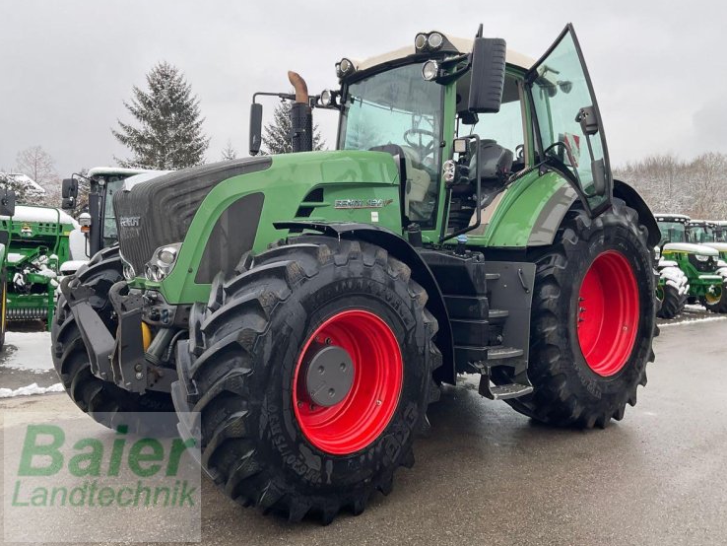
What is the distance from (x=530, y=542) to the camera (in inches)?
118

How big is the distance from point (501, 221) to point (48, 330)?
8912mm

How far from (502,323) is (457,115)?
1.46m

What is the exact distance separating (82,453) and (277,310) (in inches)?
85.4

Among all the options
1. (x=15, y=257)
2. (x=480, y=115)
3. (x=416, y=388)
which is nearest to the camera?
(x=416, y=388)

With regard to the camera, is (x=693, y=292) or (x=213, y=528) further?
(x=693, y=292)

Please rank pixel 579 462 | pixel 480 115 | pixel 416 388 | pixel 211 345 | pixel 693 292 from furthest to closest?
1. pixel 693 292
2. pixel 480 115
3. pixel 579 462
4. pixel 416 388
5. pixel 211 345

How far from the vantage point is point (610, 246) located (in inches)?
191

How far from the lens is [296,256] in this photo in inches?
124

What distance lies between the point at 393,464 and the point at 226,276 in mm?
1337

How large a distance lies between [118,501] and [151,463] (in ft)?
2.04

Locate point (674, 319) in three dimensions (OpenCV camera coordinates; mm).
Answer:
(6385, 960, 13109)

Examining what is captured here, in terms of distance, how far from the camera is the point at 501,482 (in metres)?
3.76

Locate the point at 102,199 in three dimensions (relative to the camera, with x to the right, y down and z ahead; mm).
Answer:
(-4284, -1208, 10647)

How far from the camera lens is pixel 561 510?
3.37 meters

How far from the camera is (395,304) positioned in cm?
336

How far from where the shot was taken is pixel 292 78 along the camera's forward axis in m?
5.10

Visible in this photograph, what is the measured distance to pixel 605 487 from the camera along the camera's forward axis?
3.69 metres

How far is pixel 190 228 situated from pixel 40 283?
29.0ft

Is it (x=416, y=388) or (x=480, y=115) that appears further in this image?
(x=480, y=115)

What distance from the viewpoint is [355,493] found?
3.23m

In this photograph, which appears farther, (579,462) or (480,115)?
(480,115)

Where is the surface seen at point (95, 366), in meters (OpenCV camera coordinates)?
(-1.47, 0.51, 3.55)
